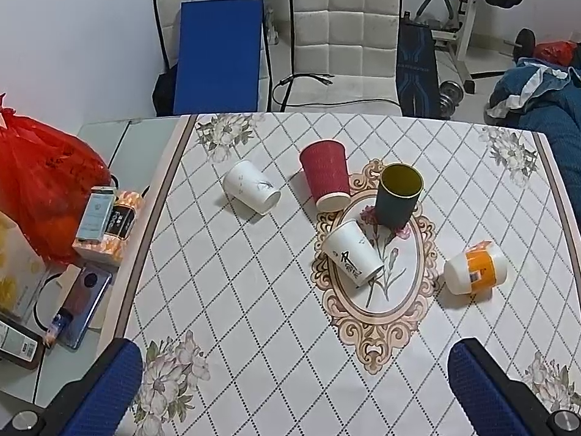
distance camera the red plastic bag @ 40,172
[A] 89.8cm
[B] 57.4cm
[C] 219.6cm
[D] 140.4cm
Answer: [B]
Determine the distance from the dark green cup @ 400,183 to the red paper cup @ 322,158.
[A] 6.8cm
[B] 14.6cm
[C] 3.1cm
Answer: [B]
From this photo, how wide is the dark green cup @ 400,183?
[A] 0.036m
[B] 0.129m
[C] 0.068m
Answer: [C]
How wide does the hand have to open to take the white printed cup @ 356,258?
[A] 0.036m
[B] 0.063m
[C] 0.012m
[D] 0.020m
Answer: [B]
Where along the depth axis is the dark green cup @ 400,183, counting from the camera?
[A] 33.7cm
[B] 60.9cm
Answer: [B]
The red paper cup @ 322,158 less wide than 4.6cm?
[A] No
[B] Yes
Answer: [A]
